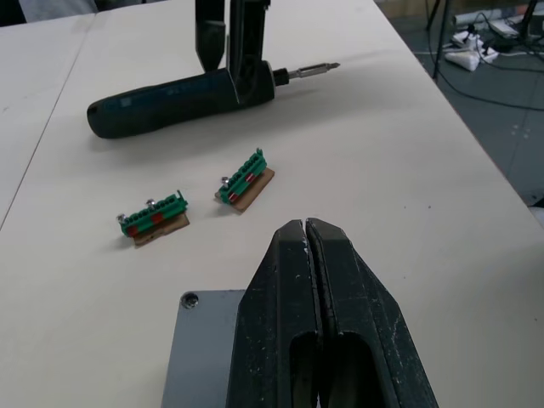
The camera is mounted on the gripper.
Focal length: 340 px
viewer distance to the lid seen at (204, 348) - 137 millimeters
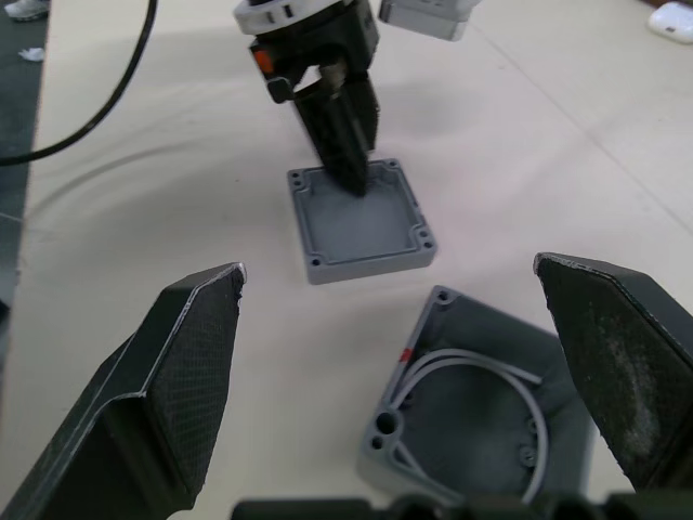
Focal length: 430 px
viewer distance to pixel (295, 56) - 199 millimeters
